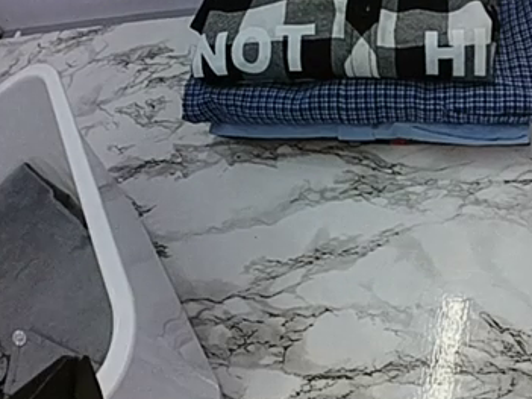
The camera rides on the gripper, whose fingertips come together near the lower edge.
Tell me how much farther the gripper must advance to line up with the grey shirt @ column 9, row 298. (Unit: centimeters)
The grey shirt @ column 9, row 298 is 20.9 cm ahead.
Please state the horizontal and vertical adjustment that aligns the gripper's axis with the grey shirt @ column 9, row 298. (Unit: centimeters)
Move 24.8 cm to the left and 20.2 cm down.
